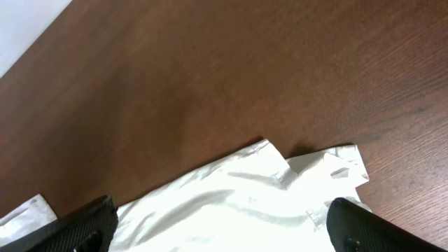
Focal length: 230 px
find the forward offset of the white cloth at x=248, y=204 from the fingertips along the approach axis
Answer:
137 millimeters
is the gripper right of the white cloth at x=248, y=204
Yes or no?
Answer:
no
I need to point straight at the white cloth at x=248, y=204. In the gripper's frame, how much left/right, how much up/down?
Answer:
31 millimeters right, 128 millimeters down
